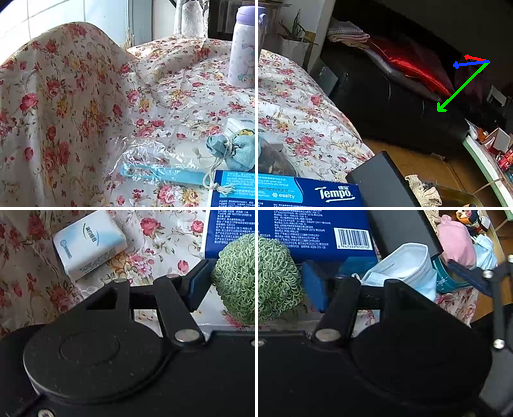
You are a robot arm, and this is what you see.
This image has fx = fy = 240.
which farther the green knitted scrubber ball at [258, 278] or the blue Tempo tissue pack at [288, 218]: The blue Tempo tissue pack.
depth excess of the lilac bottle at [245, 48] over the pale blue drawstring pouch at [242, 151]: 6.5 inches.
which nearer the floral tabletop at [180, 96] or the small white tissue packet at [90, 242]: The small white tissue packet.
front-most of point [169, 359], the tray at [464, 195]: Point [169, 359].
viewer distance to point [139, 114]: 13.6 inches.
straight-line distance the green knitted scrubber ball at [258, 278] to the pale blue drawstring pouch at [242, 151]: 5.3 inches.
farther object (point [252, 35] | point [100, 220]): Point [252, 35].
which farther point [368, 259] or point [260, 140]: Point [260, 140].
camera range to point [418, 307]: 2.7 inches.
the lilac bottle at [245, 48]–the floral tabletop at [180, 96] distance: 6.2 inches.
